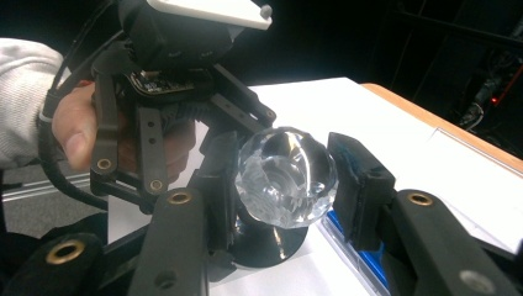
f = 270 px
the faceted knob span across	31 millimeters.
